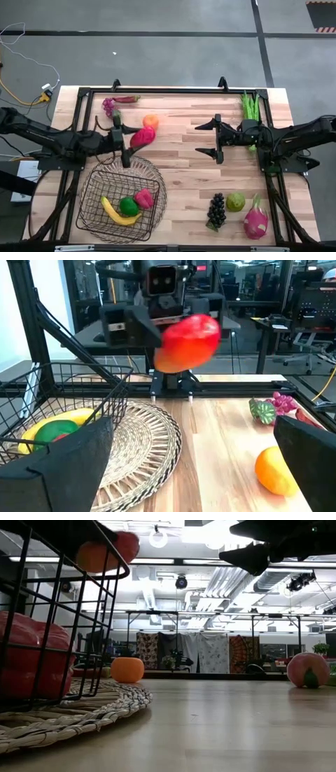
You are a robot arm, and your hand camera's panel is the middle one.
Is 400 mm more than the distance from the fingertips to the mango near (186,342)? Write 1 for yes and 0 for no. 1
